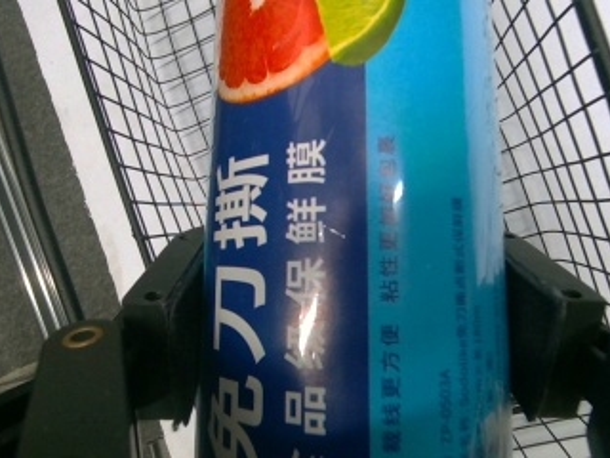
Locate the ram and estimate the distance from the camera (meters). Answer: I can't spot any ram.
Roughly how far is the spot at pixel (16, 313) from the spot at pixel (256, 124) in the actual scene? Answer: approx. 1.315 m
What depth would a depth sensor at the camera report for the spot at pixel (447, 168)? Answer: approx. 0.061 m
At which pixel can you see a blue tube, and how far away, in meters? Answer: (353, 237), 0.059 m
